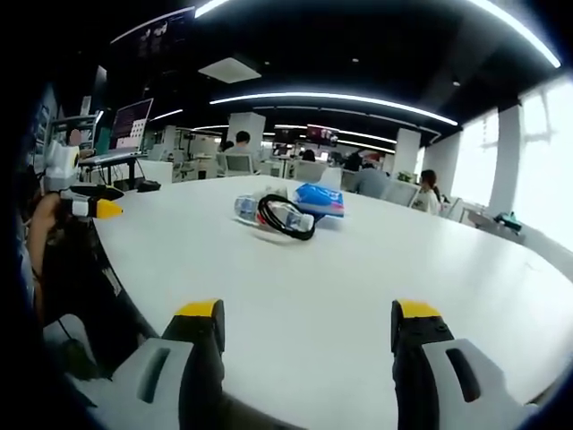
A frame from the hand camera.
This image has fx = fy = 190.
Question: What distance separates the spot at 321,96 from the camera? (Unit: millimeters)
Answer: It's roughly 3825 mm from the lens.

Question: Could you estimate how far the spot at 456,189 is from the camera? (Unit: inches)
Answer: The depth is 125.4 in.

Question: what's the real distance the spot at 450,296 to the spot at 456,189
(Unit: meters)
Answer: Roughly 4.415 m in a straight line.

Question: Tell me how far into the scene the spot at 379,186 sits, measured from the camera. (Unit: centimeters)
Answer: The depth is 168.9 cm.

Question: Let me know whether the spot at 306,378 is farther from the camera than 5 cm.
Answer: yes

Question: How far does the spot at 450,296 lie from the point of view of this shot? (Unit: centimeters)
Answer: About 22.1 cm from the camera.

